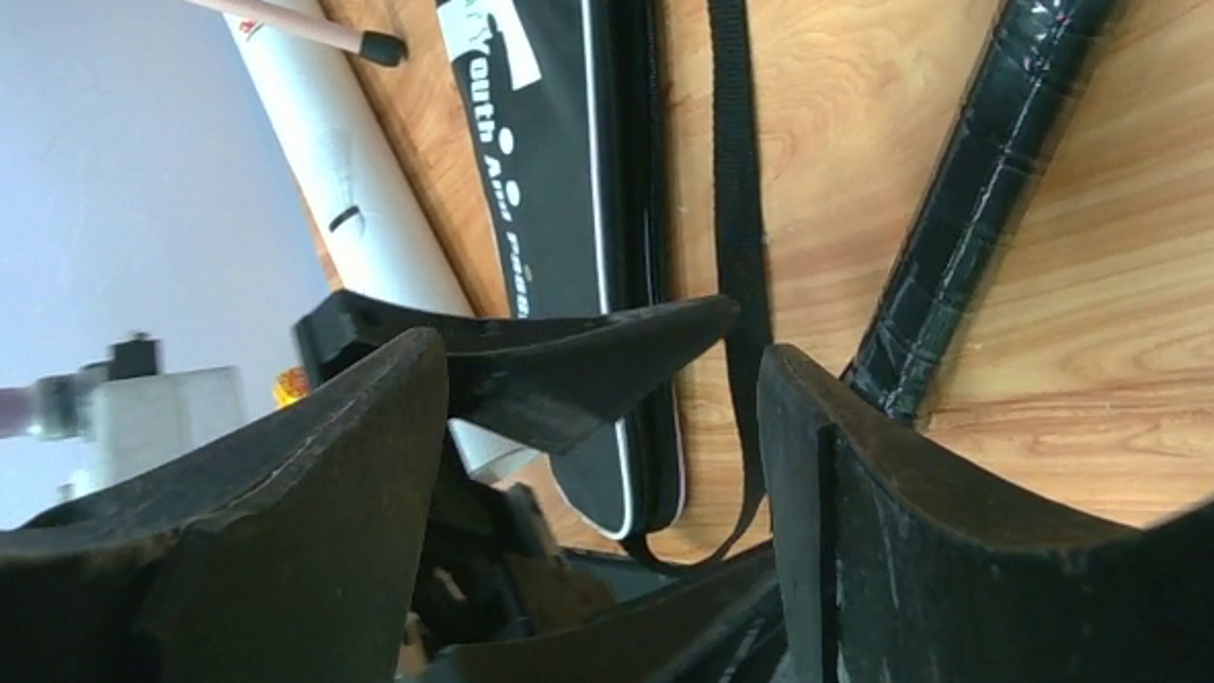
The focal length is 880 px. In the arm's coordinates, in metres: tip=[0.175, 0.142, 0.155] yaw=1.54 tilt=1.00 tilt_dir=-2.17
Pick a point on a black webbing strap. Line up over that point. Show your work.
Black webbing strap: at (741, 255)
Where the gripper would land: (1014, 193)
Error right in the image ≈ -0.111 m
Error up in the image ≈ -0.060 m
Image right, in the arm's axes = (cos(yaw), sin(yaw)) = (cos(1.54), sin(1.54)) = (0.031, 1.000)
Image up, in the arm's axes = (-sin(yaw), cos(yaw)) = (-1.000, 0.031)
Move = error right * image right + error up * image up = -0.111 * (0.031, 1.000) + (-0.060) * (-1.000, 0.031) = (0.057, -0.113) m
Goal = tip + move = (0.175, 0.142) + (0.057, -0.113) = (0.232, 0.029) m
Length of the move = sqrt(0.057^2 + (-0.113)^2) = 0.127 m
Already lined up (within 0.02 m)? 0.127 >= 0.02, so no
